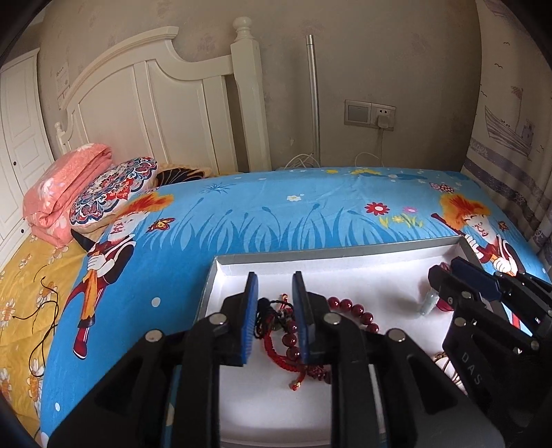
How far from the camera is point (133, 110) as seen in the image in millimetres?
662

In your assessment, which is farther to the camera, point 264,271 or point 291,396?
point 264,271

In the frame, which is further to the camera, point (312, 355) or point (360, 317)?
point (360, 317)

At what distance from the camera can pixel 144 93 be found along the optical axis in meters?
0.608

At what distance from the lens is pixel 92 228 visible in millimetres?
446

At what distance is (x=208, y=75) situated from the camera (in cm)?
54.6

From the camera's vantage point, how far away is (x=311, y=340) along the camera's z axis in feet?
0.224

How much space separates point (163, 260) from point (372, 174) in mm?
379

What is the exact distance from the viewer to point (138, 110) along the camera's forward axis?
0.658 meters

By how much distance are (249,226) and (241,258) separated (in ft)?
0.278

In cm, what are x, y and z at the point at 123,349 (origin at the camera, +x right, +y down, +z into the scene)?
(-15.7, 12.7, 15.1)

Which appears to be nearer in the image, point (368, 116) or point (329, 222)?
point (329, 222)

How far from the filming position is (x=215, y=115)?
0.644m

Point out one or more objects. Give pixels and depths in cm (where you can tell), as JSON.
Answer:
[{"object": "black knot", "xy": [263, 315], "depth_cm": 17.4}, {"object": "dark red bead bracelet", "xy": [355, 312]}, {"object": "white-lined tray", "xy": [311, 269], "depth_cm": 20.5}, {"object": "white headboard", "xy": [155, 100], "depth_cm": 62.6}, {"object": "folded pink quilt", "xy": [66, 193]}, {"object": "yellow sheet", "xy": [24, 293]}]

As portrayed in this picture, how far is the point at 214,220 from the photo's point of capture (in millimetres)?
297

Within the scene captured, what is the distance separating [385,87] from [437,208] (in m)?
0.478

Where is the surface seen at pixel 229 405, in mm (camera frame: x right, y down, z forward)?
(-35, 138, 118)

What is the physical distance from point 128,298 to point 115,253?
0.100 meters
